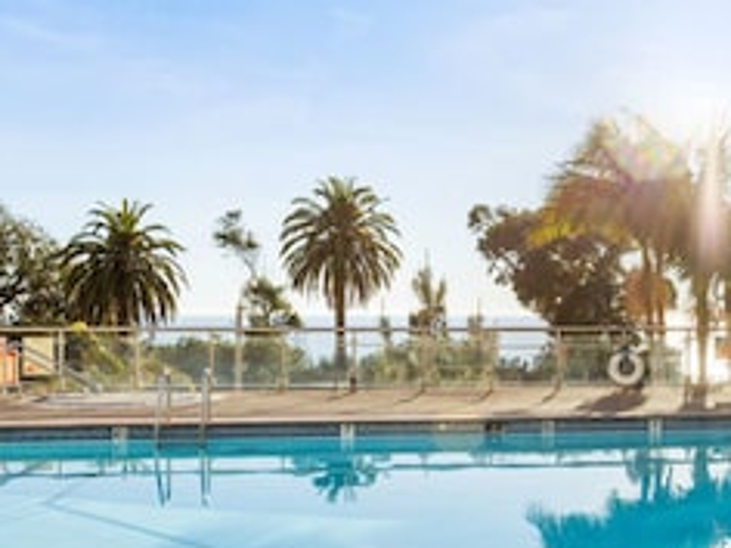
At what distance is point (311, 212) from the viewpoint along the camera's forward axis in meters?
37.9

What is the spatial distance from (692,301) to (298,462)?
29.2 feet

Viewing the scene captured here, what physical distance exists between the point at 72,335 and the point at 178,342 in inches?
65.4

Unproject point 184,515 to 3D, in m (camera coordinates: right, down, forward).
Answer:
(-1.55, 2.17, 9.09)

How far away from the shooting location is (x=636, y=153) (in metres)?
17.8

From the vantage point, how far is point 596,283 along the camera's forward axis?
129 feet

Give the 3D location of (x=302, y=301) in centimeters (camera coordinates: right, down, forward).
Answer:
(-231, 117, 4039)

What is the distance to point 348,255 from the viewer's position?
37516mm

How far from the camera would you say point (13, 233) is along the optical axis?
47721mm

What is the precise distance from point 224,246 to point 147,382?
5033cm

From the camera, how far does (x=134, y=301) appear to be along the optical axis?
121ft

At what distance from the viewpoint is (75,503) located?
9.79 metres

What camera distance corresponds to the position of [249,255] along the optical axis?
6547cm

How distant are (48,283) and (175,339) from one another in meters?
33.0

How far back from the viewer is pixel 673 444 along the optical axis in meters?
12.0

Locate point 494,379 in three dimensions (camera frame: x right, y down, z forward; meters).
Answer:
(2.16, 1.75, 16.02)
